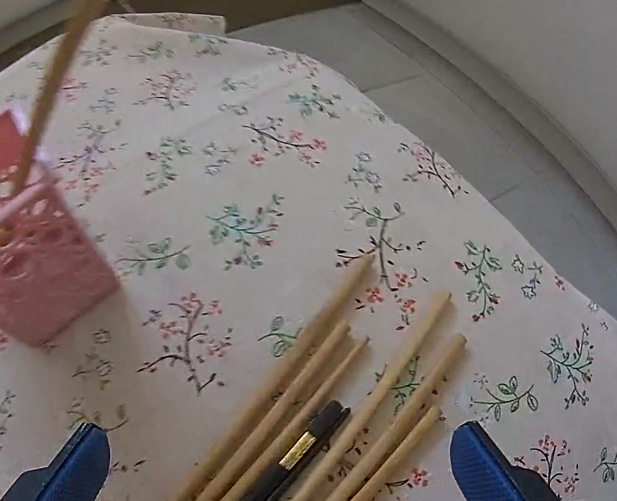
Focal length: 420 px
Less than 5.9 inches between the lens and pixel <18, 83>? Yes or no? No
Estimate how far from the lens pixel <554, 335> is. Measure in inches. In this image, the depth of pixel <554, 335> is roughly 9.1 inches.
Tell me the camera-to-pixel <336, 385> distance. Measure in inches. Pixel <336, 385> is at a depth of 8.2 inches.
